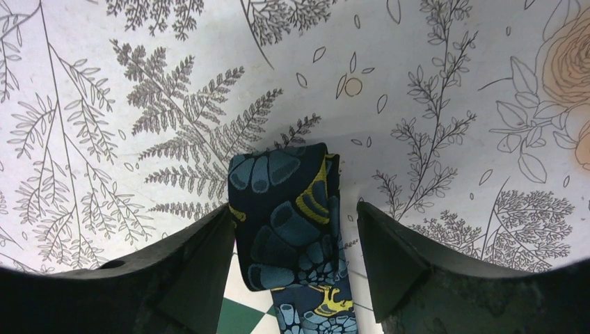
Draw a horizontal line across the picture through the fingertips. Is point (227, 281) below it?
Yes.

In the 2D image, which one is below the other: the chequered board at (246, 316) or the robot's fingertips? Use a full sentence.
The chequered board at (246, 316) appears below the robot's fingertips in the 2D image.

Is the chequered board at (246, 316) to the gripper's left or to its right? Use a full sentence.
The side of the gripper that the chequered board at (246, 316) is on is the left.

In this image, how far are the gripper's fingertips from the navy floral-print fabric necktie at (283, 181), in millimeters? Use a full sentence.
The navy floral-print fabric necktie at (283, 181) lies roughly 38 millimeters from the fingertips.

